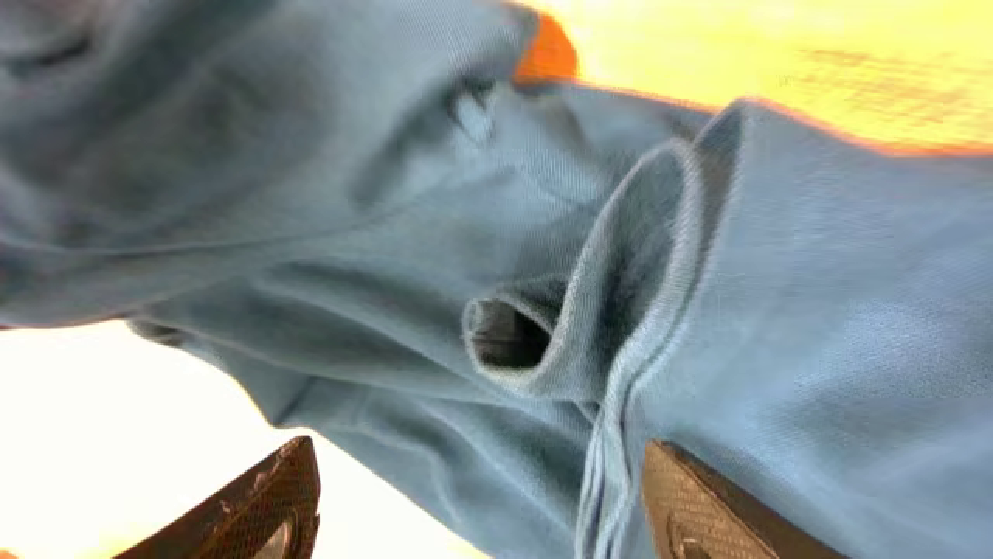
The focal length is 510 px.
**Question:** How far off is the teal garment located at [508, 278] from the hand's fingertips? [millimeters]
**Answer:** About 110mm

